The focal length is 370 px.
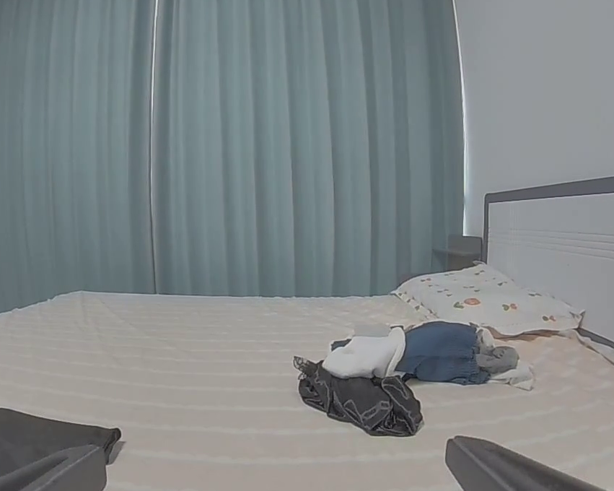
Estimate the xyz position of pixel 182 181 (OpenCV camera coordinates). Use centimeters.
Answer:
(-67.7, -35.4, 196.2)

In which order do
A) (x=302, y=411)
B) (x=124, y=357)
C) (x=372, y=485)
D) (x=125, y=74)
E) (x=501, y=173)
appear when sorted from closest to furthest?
(x=372, y=485) → (x=302, y=411) → (x=124, y=357) → (x=501, y=173) → (x=125, y=74)

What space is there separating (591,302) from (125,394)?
1.206m

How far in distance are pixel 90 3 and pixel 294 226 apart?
6.254 ft

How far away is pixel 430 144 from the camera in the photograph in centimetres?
195.0

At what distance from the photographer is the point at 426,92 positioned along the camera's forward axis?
1.924 m

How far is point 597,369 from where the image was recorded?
73.3 cm

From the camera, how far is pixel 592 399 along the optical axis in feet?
1.984

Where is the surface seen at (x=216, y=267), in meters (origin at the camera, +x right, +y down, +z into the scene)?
(-0.490, 0.119, 1.994)

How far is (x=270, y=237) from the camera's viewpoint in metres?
1.983

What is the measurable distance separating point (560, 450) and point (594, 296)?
64.1cm

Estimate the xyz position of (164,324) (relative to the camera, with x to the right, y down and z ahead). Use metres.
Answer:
(-0.473, 0.264, 1.176)

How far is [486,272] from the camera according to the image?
1.466 meters

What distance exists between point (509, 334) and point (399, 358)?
1.538ft

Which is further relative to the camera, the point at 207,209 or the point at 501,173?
the point at 207,209

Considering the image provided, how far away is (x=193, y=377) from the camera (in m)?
0.752

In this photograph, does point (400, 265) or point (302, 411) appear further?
point (400, 265)

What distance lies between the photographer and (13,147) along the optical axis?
192.9 cm

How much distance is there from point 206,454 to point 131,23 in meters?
2.319

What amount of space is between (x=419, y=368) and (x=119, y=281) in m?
1.823

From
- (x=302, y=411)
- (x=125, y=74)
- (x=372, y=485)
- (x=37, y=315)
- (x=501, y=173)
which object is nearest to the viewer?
(x=372, y=485)

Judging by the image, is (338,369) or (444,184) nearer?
(338,369)

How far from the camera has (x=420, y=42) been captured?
1898 millimetres
